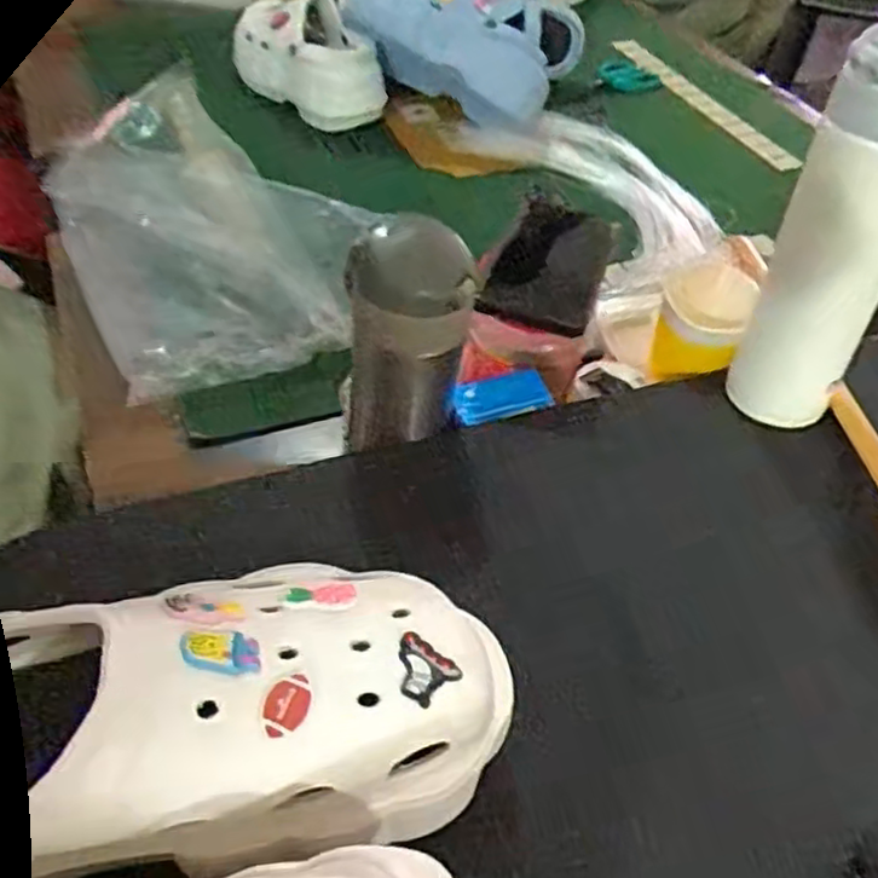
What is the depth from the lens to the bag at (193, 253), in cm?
73.8
